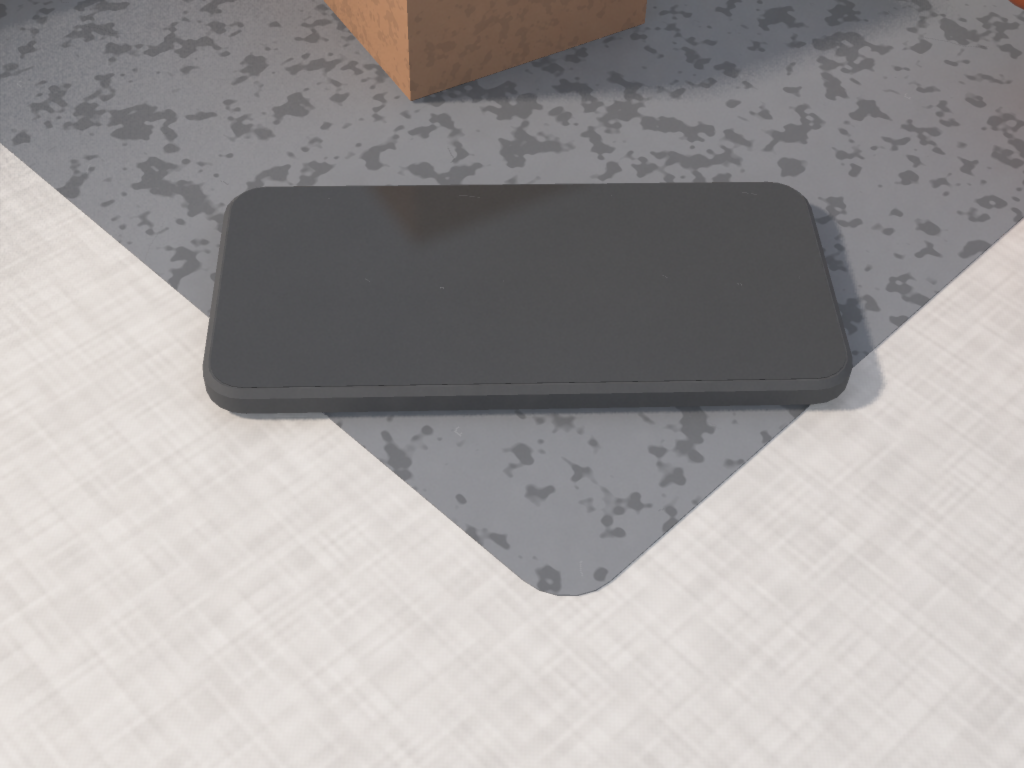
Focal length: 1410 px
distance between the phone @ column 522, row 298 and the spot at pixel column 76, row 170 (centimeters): 13.0
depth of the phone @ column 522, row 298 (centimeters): 33.4
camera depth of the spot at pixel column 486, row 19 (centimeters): 39.0
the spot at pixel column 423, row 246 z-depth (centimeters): 34.5
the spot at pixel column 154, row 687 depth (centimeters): 27.3
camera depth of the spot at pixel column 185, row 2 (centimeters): 42.7
